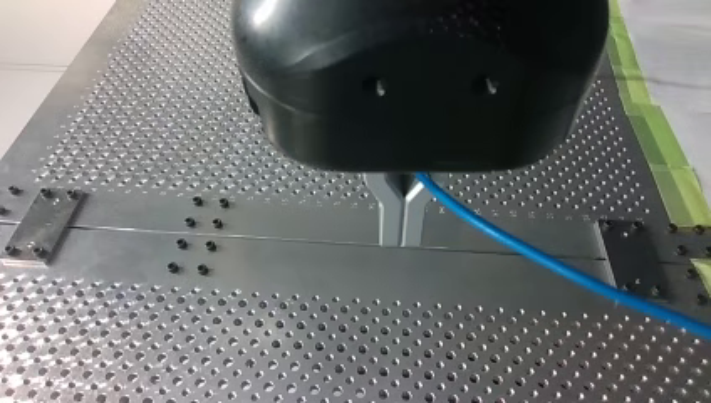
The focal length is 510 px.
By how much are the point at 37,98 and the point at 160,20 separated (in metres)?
0.23

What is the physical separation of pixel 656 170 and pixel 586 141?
87 mm

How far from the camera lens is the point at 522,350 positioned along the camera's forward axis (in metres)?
0.47

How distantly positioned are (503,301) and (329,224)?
0.655 ft

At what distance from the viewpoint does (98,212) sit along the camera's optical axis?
0.57 meters

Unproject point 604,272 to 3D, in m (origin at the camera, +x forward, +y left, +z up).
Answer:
(0.527, -0.250, -0.057)

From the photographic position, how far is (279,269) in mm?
523

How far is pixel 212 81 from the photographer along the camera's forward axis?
2.370 feet

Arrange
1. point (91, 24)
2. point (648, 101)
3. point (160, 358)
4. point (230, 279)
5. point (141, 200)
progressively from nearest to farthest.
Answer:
point (160, 358) < point (230, 279) < point (141, 200) < point (648, 101) < point (91, 24)

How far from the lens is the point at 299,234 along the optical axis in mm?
551

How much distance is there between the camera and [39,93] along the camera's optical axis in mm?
715

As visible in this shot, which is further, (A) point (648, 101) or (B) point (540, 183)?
(A) point (648, 101)

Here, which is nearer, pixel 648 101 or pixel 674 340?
pixel 674 340

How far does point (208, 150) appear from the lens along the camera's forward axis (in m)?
0.63

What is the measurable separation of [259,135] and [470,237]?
297 millimetres

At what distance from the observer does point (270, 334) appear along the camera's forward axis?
477mm

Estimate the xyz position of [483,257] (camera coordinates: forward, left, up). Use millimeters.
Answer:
(536, -129, -42)

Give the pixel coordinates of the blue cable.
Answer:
(539, 252)
